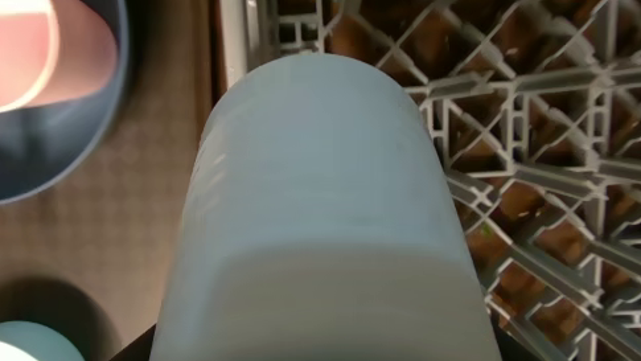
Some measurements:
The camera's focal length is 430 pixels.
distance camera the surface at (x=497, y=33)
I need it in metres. About 0.267 m.
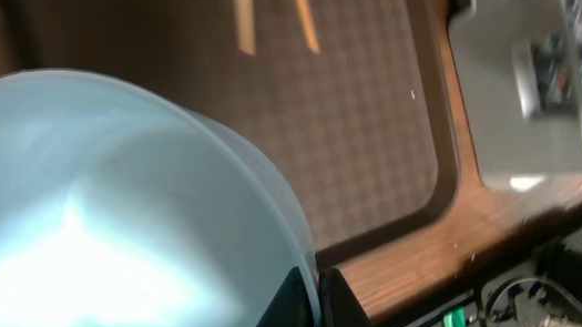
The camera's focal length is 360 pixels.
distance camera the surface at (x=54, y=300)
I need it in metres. About 0.133 m.
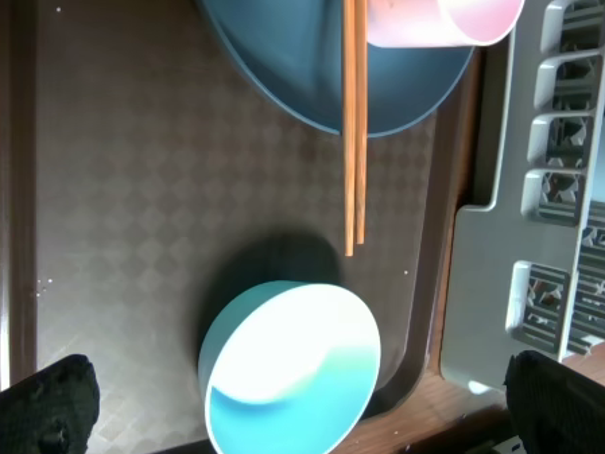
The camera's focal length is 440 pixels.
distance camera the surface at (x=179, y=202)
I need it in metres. About 0.247 m.
